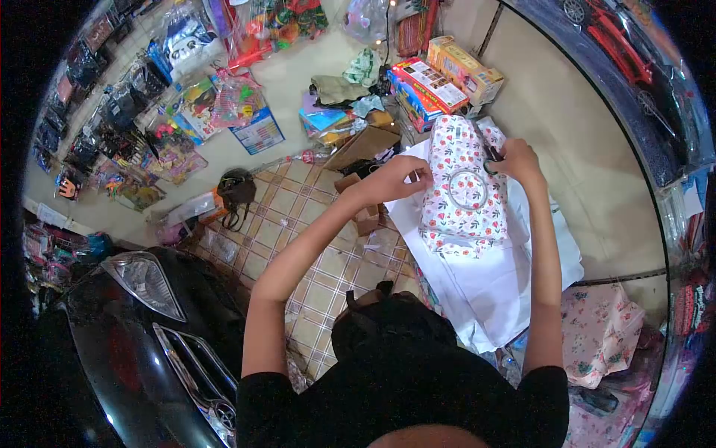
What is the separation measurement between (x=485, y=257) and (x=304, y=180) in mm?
1363

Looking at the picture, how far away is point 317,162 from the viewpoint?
5.105 ft

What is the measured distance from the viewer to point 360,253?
142.9 centimetres

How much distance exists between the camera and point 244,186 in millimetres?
1455

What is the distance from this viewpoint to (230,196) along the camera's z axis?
139.5 cm

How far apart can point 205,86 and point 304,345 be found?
59.91 inches

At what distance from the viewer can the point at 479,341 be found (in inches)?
16.90

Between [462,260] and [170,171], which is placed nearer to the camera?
[462,260]

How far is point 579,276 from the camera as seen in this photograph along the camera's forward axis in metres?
0.373

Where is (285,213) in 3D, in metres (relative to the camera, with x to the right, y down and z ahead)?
(-0.606, -0.056, 1.502)

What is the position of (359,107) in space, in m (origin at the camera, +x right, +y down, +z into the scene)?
(-0.068, -0.549, 1.009)

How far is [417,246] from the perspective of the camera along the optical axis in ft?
1.643

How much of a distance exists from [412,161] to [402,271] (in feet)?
3.831

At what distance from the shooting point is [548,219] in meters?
0.283

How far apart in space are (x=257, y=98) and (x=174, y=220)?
1120 millimetres

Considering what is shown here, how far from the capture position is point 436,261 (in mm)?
478

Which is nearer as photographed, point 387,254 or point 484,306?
point 484,306

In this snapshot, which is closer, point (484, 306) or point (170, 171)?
point (484, 306)

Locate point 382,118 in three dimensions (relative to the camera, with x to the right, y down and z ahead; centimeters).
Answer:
(4.7, -52.7, 108.8)

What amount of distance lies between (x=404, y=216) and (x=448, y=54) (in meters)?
0.404

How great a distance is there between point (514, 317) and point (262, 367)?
485 millimetres
